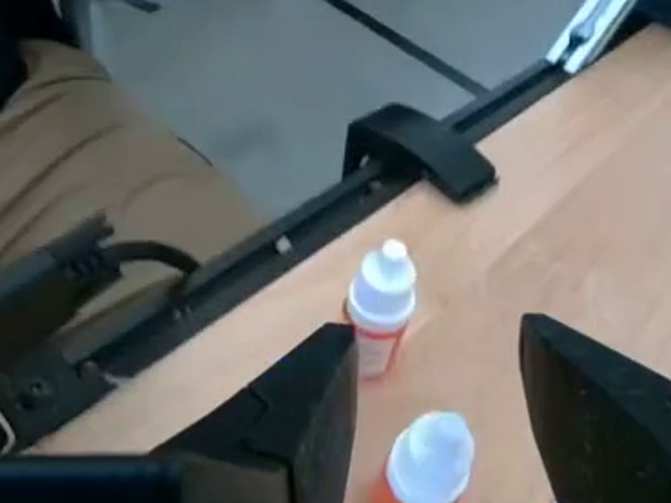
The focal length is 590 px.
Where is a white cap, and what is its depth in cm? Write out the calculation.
Location: (430, 458)
Opposite edges: (388, 463), (472, 463)
Apparent size = 472 − 388 = 84 px
True size ≈ 1.8 cm
Distance = focal length × true size ÷ apparent size = 590 × 1.8 ÷ 84 = 12.6 cm
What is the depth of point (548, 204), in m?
0.24
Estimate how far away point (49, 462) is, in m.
0.04
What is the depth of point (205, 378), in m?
0.17
